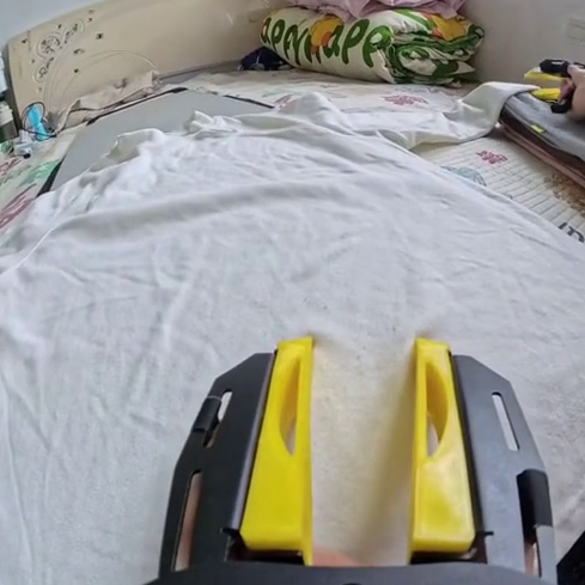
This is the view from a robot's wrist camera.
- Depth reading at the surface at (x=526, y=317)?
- 8.6 inches
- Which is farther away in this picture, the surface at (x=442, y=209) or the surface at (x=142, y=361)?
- The surface at (x=442, y=209)
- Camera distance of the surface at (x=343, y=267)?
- 11.1 inches
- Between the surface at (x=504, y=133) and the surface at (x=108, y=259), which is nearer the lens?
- The surface at (x=108, y=259)
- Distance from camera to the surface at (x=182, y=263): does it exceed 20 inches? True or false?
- False
